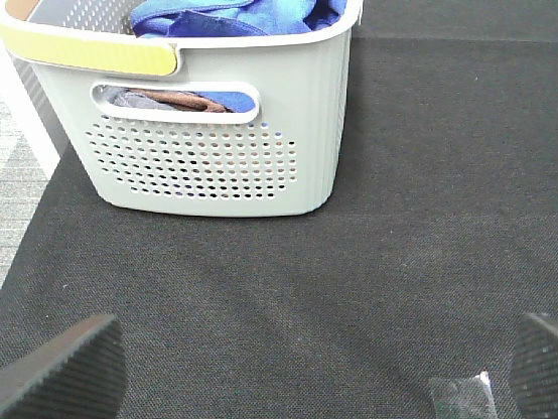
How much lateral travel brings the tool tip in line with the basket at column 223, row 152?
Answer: 7.5 cm to the left
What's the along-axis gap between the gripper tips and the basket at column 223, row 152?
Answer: around 29.5 cm
